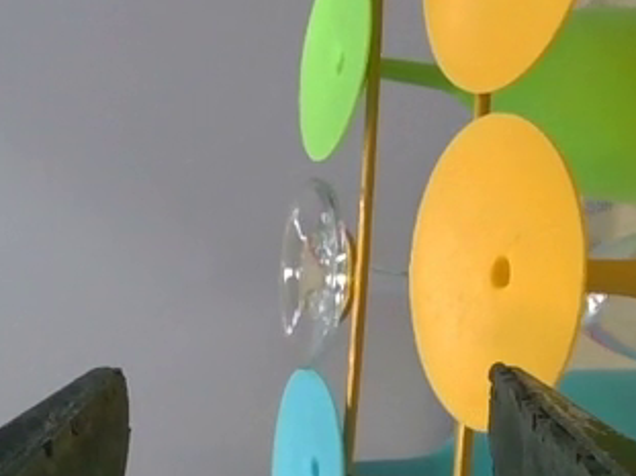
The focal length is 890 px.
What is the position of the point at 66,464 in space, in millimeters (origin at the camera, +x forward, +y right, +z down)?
(110, -31, 28)

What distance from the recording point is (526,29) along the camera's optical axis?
0.21 m

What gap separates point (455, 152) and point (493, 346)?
52 mm

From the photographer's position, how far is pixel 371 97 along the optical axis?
0.31 m

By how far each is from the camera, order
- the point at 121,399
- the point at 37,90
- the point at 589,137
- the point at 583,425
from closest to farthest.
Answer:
the point at 583,425
the point at 121,399
the point at 589,137
the point at 37,90

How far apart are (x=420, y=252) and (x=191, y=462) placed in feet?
2.32

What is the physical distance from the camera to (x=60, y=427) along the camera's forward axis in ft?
0.36

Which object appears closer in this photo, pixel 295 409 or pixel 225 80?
pixel 295 409

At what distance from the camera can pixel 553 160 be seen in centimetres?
19.1

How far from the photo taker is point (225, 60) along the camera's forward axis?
0.81 meters

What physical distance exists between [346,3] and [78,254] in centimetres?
55.6

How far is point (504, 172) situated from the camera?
21.0cm

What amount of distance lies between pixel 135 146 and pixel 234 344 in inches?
8.58

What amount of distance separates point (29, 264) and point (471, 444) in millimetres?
651

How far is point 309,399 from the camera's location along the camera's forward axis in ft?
1.06

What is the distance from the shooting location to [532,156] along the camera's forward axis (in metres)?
0.20

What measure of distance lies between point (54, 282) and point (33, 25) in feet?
0.76

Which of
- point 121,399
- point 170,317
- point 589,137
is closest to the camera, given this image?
point 121,399

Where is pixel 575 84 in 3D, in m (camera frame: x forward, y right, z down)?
(0.331, 0.096, -0.057)

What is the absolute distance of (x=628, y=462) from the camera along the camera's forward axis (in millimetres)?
98

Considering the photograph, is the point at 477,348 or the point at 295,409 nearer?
the point at 477,348

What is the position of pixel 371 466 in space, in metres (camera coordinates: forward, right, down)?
(0.305, 0.018, 0.078)
